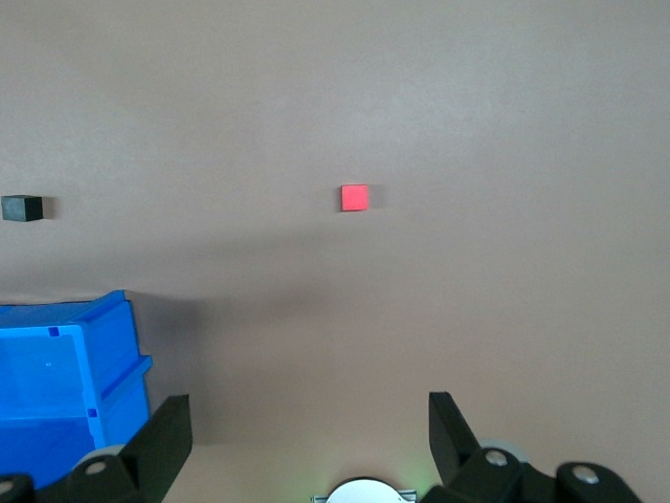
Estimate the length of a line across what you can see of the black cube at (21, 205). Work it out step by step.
Real size ≈ 3.9 cm
Opposite edges: (21, 195), (21, 221)
Apparent size = 221 − 195 = 26 px
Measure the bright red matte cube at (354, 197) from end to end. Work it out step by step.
Real size ≈ 3.7 cm
Opposite edges: (354, 184), (354, 211)
Apparent size = 211 − 184 = 27 px
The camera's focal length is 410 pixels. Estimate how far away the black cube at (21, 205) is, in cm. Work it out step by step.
Distance = focal length × real size ÷ apparent size = 410 × 3.9 ÷ 26 = 61.5 cm
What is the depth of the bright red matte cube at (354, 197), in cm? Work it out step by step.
Distance = focal length × real size ÷ apparent size = 410 × 3.7 ÷ 27 = 56.2 cm
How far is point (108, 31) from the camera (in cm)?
56.9
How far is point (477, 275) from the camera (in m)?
0.620
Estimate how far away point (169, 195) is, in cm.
61.5
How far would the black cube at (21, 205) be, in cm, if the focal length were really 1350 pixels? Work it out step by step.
Distance = focal length × real size ÷ apparent size = 1350 × 3.9 ÷ 26 = 202.5 cm
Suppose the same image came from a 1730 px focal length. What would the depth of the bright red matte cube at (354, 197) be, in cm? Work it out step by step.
Distance = focal length × real size ÷ apparent size = 1730 × 3.7 ÷ 27 = 237.1 cm
